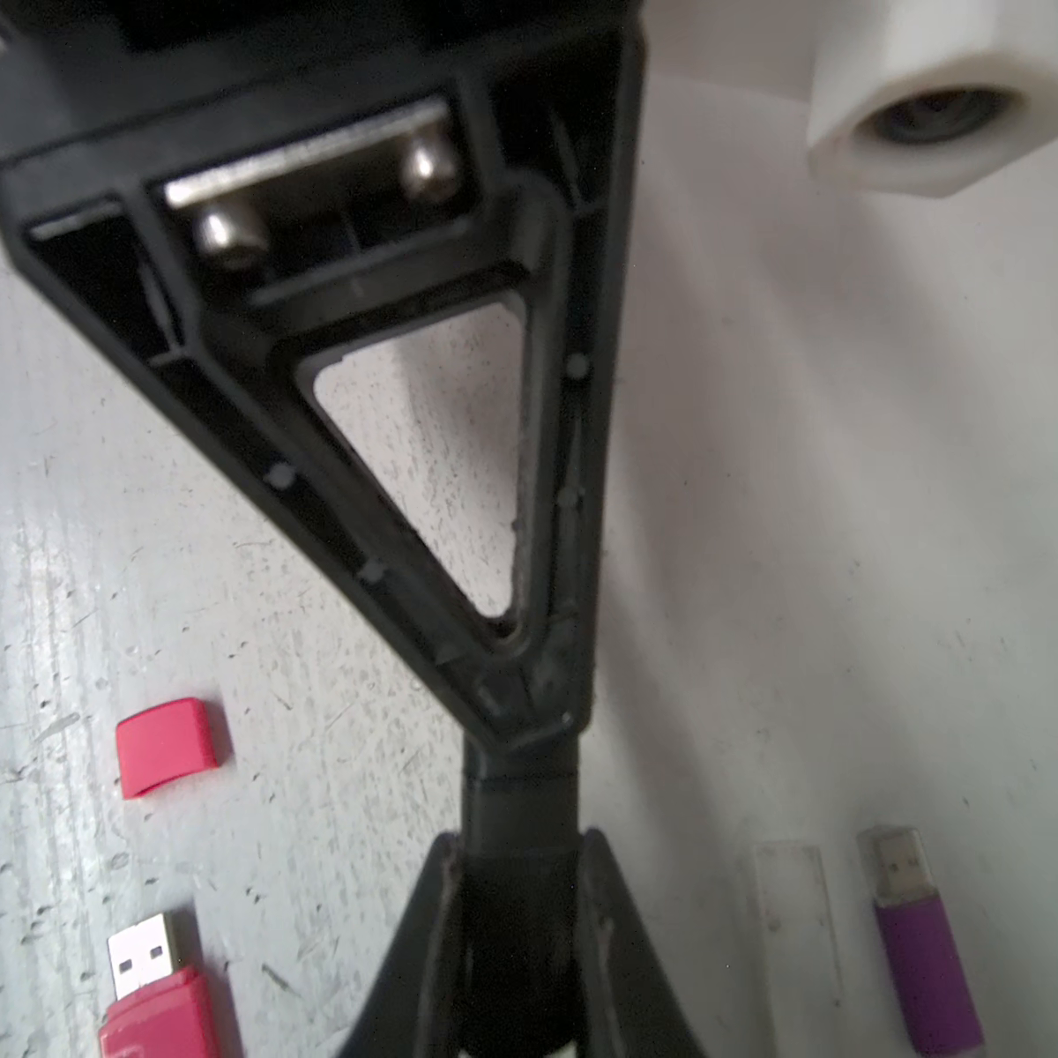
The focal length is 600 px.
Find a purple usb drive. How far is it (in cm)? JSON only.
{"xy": [926, 972], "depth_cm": 14.9}
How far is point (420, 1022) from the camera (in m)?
0.061
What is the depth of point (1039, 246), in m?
0.262
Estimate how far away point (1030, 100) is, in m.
0.087
